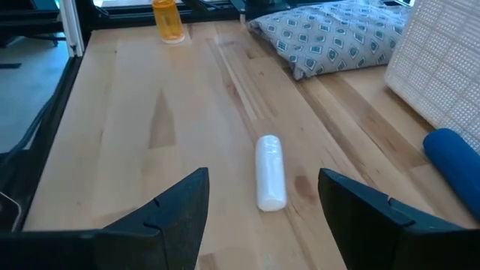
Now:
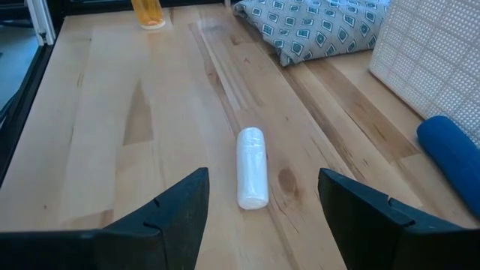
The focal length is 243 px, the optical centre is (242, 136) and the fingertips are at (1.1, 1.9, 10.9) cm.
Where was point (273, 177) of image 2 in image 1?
[289, 182]
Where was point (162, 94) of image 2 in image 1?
[183, 103]
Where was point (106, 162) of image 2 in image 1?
[133, 164]
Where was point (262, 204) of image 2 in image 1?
[280, 206]
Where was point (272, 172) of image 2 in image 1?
[288, 178]
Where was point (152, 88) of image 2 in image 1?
[174, 98]
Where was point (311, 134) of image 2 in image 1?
[325, 144]
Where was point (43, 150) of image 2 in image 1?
[76, 152]
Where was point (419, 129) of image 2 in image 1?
[425, 141]
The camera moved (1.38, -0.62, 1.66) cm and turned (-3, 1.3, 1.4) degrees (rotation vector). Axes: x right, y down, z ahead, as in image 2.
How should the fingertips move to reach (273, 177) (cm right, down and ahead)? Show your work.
In image 1: (289, 182)
Lens distortion: small
Corrected for the turn = (289, 182) rotated by (3, -1.3, -1.4) degrees = (284, 168)
Disparity in x = 284 - 273 = 11 px
Pixels from centre = 284 - 242 = 42 px
Depth = (focal length × move right - pixels from centre × move ahead) / disparity = (243 × 1.38 - 42 × 1.66) / 11 = (335.34 - 69.72) / 11 = 265.62 / 11 = 24.1 cm
Right of the camera = (x - centre x) × depth / focal length = (273 - 242) × 24.1 / 243 = 3.1 cm
Down from the camera = (y - centre y) × depth / focal length = (177 - 136) × 24.1 / 243 = 4.1 cm
Offset = (right, down, depth) - fingertips = (3.1, 4.1, 24.1) - (1.1, 1.9, 10.9) = (2.0, 2.2, 13.2) cm
Between the fingers? no
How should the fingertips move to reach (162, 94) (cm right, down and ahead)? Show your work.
In image 1: (183, 103)
Lens distortion: small
Corrected for the turn = (183, 103) rotated by (3, -1.3, -1.4) degrees = (176, 91)
Disparity in x = 176 - 162 = 14 px
Pixels from centre = 176 - 242 = -66 px
Depth = (focal length × move right - pixels from centre × move ahead) / disparity = (243 × 1.38 - (-66) × 1.66) / 14 = (335.34 - (-109.56)) / 14 = 444.9 / 14 = 31.8 cm
Right of the camera ≈ -10.6 cm
Down from the camera ≈ -5.6 cm
Offset = (right, down, depth) - fingertips = (-10.6, -5.6, 31.8) - (1.1, 1.9, 10.9) = (-11.7, -7.5, 20.9) cm
Between the fingers? no
